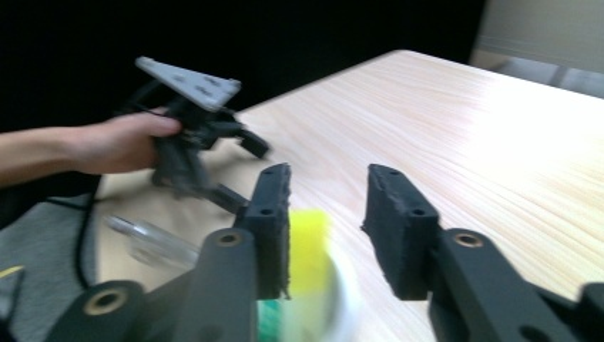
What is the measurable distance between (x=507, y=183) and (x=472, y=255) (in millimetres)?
299

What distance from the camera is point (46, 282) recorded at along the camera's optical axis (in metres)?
1.13

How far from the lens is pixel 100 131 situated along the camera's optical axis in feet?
1.02

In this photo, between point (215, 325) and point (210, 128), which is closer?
point (215, 325)

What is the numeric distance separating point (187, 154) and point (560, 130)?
422mm

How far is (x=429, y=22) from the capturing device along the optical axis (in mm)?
1090

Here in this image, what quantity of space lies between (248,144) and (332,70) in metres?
0.71

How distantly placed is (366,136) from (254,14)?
0.60m

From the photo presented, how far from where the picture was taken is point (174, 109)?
30.2cm

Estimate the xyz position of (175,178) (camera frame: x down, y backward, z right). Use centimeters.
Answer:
(0.8, -29.4, -11.9)

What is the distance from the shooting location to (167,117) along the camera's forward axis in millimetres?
307

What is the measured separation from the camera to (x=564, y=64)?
1.39 m

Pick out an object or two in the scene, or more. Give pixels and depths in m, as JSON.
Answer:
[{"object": "yellow stick", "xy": [309, 250], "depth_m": 0.149}]

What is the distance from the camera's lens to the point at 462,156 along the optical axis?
0.35 metres

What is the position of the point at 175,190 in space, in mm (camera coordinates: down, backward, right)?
(19, -290, -118)

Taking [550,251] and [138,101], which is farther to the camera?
[138,101]

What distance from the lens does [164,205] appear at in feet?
1.19

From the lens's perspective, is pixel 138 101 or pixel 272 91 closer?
pixel 138 101
